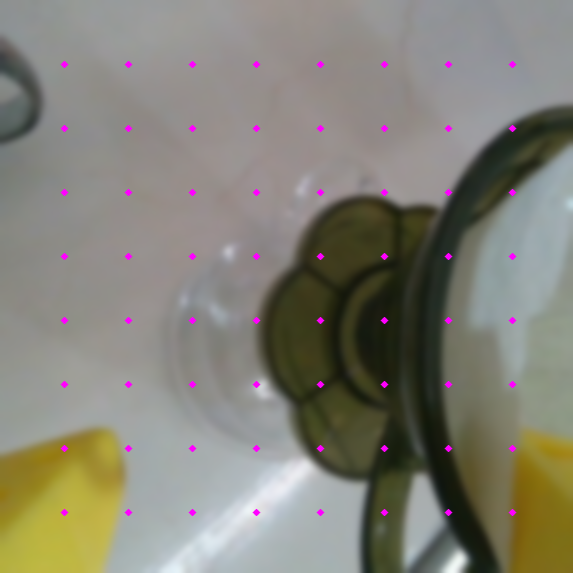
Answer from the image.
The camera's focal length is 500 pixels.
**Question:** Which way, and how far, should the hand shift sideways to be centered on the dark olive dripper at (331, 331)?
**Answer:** right by 1.0 centimetres

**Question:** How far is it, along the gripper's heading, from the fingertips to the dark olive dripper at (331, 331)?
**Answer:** roughly 6.5 centimetres

